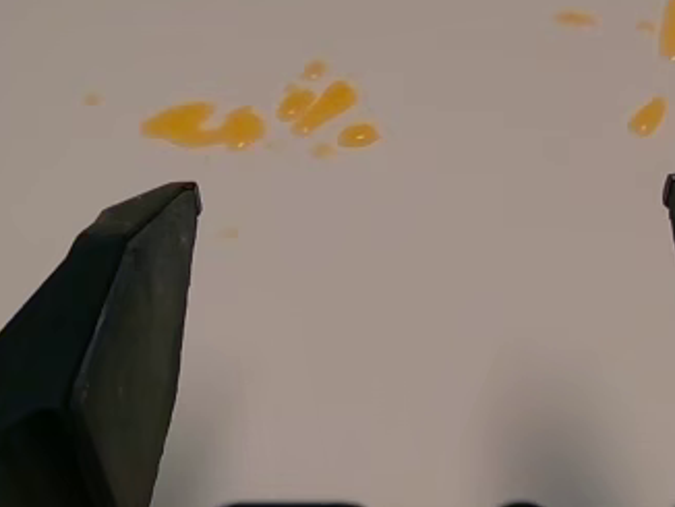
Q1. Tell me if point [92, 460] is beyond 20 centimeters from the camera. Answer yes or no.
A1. no

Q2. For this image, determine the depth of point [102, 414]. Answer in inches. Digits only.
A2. 3.3

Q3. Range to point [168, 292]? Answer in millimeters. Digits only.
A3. 111

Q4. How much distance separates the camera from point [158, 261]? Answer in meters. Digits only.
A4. 0.106

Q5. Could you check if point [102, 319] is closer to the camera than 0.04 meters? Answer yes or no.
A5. no

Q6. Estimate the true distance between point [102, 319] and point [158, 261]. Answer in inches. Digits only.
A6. 0.8

